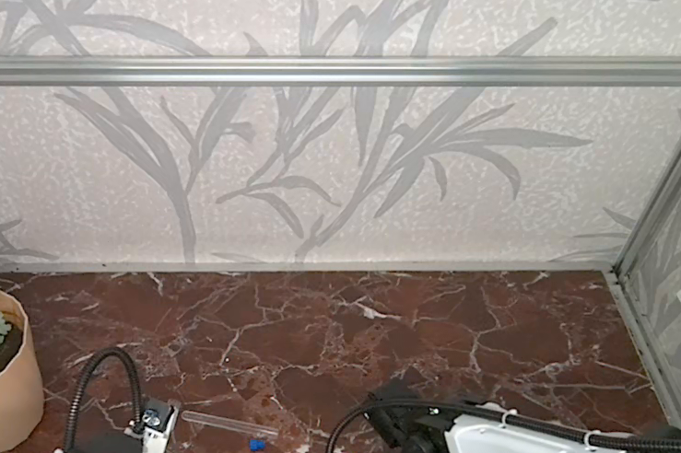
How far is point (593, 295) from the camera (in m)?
1.207
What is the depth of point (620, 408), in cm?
104.8
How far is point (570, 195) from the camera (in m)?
1.157
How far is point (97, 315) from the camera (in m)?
1.170
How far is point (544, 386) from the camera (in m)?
1.074
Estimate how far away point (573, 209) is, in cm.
118.5
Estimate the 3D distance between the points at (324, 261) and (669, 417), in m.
0.618
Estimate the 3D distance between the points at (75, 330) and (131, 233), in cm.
20.1
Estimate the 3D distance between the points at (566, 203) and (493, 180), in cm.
14.7
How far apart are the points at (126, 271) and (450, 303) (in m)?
0.582
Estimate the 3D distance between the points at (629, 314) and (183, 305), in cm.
78.6
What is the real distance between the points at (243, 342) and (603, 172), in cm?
66.0
